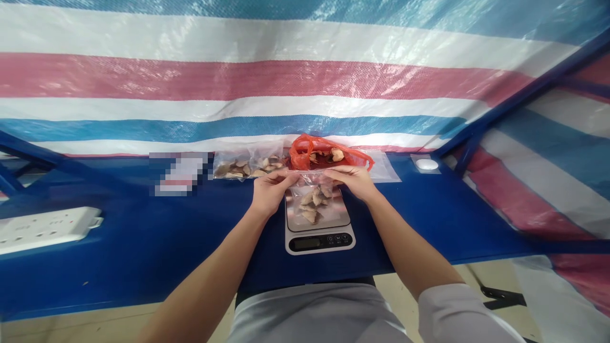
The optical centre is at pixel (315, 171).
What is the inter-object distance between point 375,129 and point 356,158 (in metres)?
0.12

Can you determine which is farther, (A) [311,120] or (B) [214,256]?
(A) [311,120]

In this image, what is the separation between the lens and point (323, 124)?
387 mm

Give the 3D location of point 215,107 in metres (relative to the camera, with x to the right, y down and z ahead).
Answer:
(-0.199, -0.168, 0.300)

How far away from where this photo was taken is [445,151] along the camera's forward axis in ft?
1.71

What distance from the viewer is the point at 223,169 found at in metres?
0.36

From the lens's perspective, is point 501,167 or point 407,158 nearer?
point 501,167

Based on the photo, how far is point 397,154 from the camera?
0.56 metres

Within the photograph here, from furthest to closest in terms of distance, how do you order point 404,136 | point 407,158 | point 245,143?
point 407,158 > point 404,136 > point 245,143

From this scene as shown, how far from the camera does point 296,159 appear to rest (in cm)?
35.2

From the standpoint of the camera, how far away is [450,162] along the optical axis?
532mm

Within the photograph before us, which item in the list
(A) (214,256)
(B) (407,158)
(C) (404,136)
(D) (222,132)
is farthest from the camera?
(B) (407,158)

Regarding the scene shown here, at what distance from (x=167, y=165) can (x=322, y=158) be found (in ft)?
1.32

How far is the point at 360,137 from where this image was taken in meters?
0.47

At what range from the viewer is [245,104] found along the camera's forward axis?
0.32 m

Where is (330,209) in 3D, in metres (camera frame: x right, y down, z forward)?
(0.030, 0.108, 0.321)

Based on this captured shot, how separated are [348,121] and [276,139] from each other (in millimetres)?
207

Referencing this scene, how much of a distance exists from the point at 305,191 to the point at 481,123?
0.56m

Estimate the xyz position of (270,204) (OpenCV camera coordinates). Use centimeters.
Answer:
(-8.2, 7.9, 27.0)

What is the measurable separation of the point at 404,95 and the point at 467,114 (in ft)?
0.81

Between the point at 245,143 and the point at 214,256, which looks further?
the point at 245,143

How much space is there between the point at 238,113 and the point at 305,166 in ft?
0.70

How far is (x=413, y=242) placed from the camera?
0.850 ft
